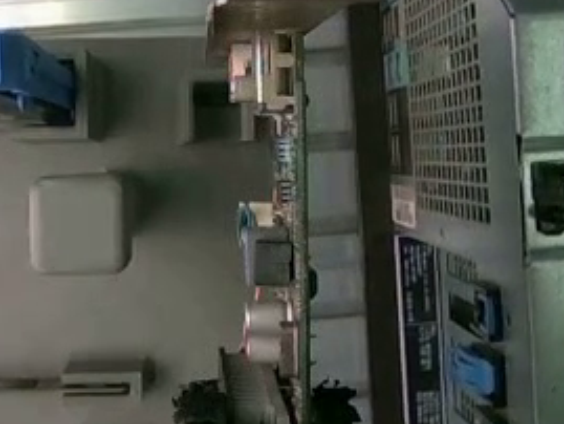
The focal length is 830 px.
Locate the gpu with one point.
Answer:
(279, 192)

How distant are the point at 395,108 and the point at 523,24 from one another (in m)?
0.135

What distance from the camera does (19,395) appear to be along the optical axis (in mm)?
355

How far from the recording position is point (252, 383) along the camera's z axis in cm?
15.1

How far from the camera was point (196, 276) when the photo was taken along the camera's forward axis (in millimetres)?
381

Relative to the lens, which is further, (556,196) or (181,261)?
(181,261)

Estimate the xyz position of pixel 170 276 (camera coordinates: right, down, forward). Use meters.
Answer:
(-0.051, 0.029, 0.379)

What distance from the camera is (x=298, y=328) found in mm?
148

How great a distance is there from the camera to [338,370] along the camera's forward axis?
1.296 feet

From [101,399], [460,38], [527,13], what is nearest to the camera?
[527,13]

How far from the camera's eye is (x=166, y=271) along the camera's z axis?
14.93 inches

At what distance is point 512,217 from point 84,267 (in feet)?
0.400

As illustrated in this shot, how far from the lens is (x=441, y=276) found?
378 millimetres

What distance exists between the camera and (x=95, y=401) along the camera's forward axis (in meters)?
0.358

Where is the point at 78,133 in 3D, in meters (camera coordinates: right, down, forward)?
(-0.084, -0.032, 0.334)

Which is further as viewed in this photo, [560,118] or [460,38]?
[460,38]

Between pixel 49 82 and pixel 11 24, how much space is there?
4.29 inches

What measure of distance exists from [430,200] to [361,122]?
0.068 m
